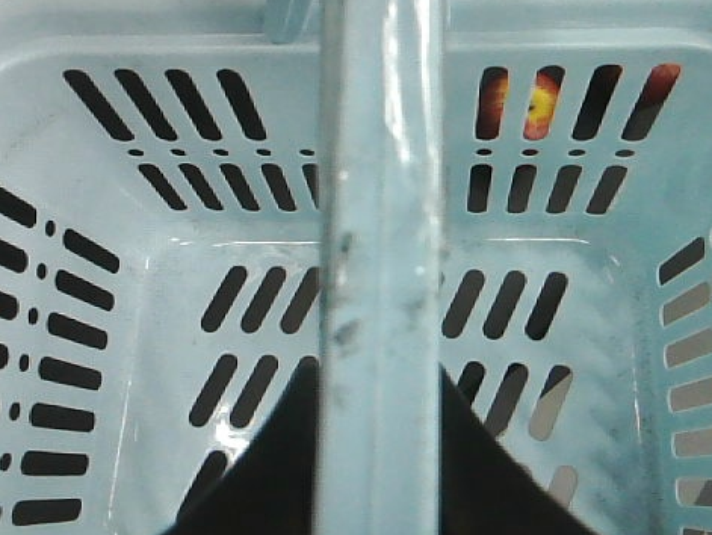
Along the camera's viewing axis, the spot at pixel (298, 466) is 8.6 centimeters out.
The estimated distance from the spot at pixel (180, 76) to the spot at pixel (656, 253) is 19.5 centimeters.
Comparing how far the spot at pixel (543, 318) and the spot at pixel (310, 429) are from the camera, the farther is the spot at pixel (543, 318).
